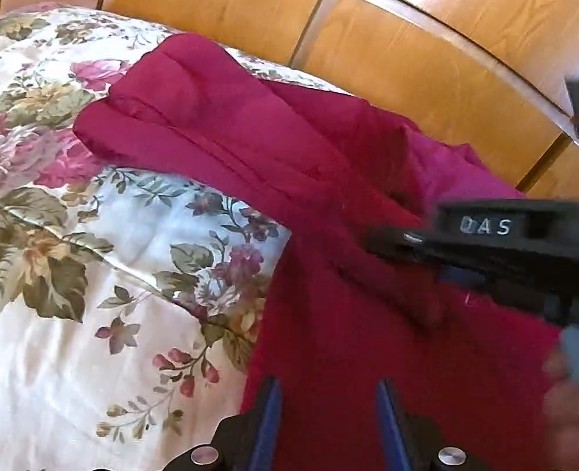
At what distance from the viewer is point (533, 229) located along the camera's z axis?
3.53 inches

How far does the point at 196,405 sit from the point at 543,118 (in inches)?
21.17

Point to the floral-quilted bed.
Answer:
[9,238]

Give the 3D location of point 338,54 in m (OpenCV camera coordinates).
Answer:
(0.060, -0.253, 0.453)

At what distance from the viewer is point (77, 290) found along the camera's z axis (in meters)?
0.123

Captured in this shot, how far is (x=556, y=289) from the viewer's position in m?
0.089

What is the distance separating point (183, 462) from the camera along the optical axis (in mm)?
67

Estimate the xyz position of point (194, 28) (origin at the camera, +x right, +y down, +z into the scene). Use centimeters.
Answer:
(-15.1, -32.0, 47.4)

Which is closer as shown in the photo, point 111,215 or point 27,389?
point 27,389

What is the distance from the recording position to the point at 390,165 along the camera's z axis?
0.266m

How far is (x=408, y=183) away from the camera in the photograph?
26.1 centimetres

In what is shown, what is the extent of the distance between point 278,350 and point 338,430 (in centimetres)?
3.9

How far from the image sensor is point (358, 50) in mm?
442

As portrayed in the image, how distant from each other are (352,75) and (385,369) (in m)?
0.428

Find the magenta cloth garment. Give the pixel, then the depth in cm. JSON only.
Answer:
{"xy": [353, 235], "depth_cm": 17.7}

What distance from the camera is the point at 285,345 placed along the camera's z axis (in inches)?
5.54

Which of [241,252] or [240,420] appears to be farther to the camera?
[241,252]

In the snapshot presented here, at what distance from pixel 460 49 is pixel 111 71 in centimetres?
40.7
